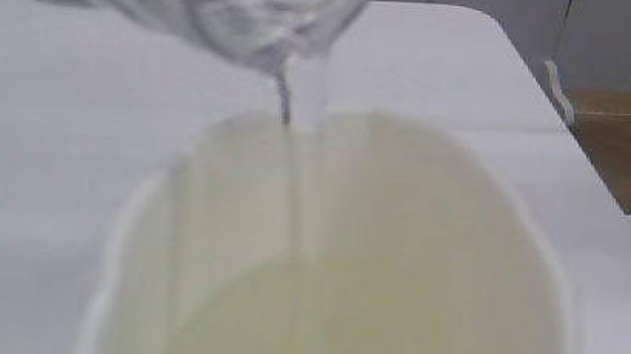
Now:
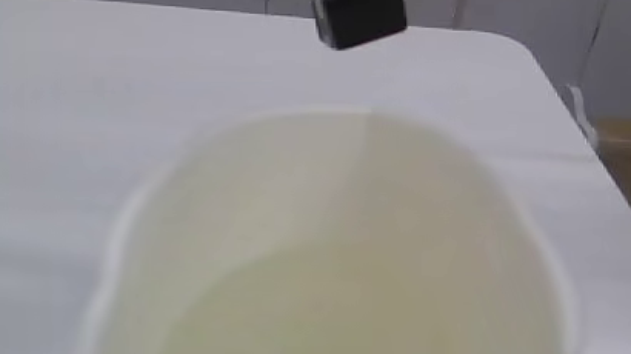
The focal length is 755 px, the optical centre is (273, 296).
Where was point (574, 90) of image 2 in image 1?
[549, 63]
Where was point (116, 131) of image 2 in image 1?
[88, 119]
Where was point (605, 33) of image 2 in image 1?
[578, 5]
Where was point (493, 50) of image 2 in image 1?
[465, 26]
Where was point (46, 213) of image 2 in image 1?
[21, 204]
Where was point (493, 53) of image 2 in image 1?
[465, 29]
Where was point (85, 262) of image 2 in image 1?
[62, 253]
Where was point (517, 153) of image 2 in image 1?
[491, 129]
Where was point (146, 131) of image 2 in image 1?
[120, 118]
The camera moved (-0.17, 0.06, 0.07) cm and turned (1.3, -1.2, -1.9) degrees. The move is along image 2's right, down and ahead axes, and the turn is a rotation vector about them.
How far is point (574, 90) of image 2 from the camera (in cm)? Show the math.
In image 1: (549, 63)
Lens distortion: small
With the camera's turn undone = (549, 63) rotated by (-1.3, 1.2, 1.9) degrees = (573, 89)
Disparity in x = 573 − 574 = -1 px, too small to triangulate
Depth ≈ 188.6 cm
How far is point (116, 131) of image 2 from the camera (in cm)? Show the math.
In image 1: (88, 119)
Lens distortion: small
With the camera's turn undone = (88, 119) rotated by (-1.3, 1.2, 1.9) degrees = (111, 132)
Disparity in x = 111 − 116 = -5 px, too small to triangulate
Depth ≈ 34.4 cm
